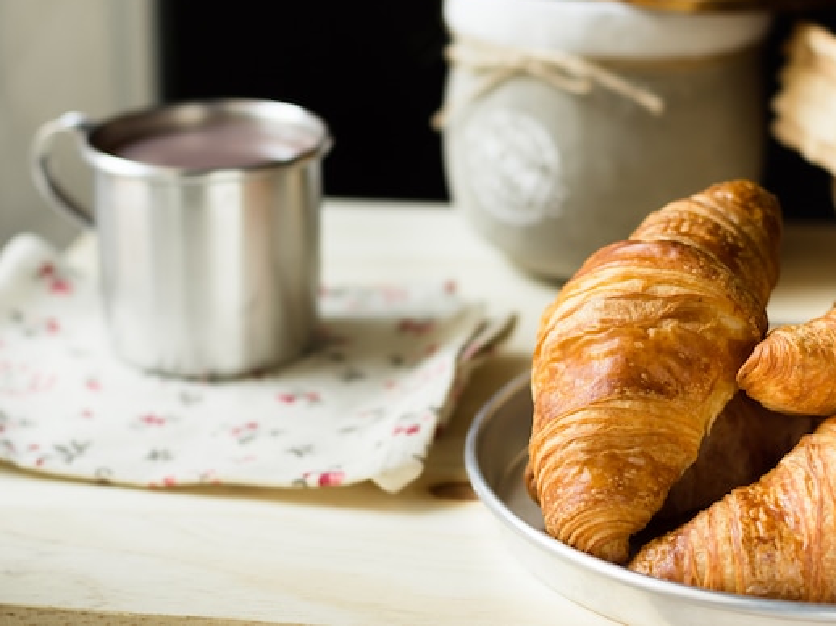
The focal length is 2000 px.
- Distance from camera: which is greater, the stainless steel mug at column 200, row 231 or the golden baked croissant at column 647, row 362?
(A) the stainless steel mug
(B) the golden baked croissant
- A
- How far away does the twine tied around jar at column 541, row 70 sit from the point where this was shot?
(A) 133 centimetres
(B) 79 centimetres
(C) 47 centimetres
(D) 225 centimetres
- B
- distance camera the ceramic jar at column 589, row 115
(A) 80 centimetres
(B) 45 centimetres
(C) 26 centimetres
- A
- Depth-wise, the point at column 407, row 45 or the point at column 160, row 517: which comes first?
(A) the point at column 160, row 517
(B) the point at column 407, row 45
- A
